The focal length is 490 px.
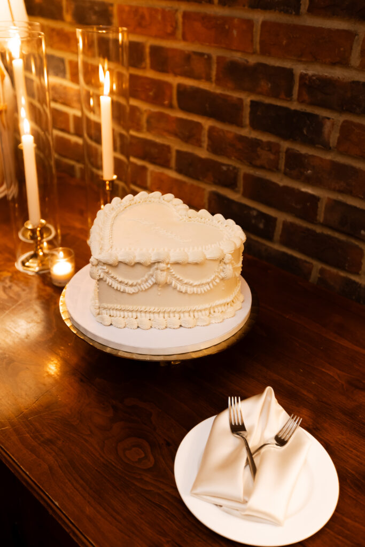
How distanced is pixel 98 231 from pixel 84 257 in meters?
0.33

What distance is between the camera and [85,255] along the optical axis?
122cm

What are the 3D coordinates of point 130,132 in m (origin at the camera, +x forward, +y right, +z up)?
(1.51, -0.16, 0.43)

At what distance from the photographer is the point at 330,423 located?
804 millimetres

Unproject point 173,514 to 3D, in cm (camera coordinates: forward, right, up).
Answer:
(66, -1, -32)

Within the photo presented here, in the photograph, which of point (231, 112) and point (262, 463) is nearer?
point (262, 463)

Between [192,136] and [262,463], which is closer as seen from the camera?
[262,463]

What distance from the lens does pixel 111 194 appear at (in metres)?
1.27

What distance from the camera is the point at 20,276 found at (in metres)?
1.15

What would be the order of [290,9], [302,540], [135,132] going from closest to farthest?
[302,540]
[290,9]
[135,132]

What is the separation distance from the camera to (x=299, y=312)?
42.3 inches

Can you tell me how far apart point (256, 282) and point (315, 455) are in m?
0.52

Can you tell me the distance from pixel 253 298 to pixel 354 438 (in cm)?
31

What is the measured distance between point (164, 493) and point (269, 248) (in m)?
0.75

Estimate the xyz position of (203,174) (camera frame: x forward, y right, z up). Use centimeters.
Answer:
(136, 6, 27)

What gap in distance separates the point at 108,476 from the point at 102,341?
8.4 inches

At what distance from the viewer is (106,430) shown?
30.9 inches

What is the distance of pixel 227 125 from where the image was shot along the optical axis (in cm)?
124

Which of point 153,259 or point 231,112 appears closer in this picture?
point 153,259

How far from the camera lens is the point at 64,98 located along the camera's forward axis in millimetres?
1676

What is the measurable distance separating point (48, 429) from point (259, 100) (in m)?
0.84

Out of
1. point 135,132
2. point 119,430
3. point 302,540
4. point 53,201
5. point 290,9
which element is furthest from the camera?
point 135,132

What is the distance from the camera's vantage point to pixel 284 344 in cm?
98
